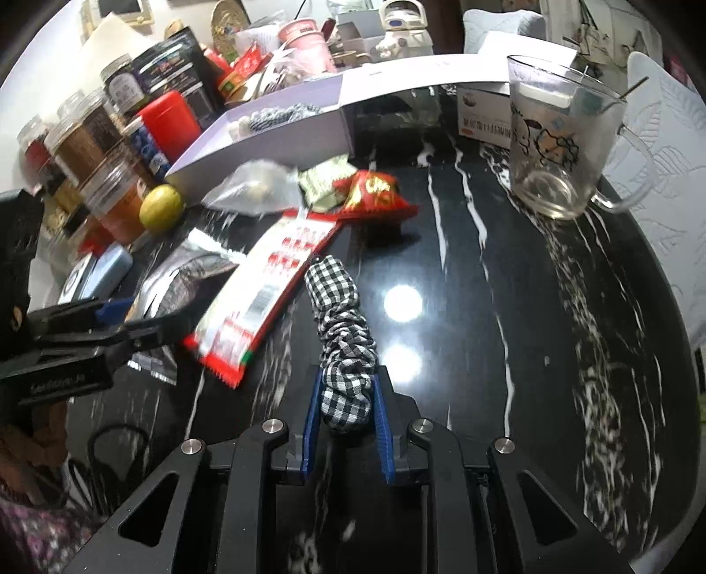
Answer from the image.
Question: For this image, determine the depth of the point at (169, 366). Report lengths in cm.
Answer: 15.7 centimetres

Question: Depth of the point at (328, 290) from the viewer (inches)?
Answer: 5.5 inches

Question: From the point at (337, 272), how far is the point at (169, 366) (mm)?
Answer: 134 millimetres

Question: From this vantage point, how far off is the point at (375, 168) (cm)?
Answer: 23.2 centimetres

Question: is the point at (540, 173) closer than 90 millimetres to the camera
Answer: no

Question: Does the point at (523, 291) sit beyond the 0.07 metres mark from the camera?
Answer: yes

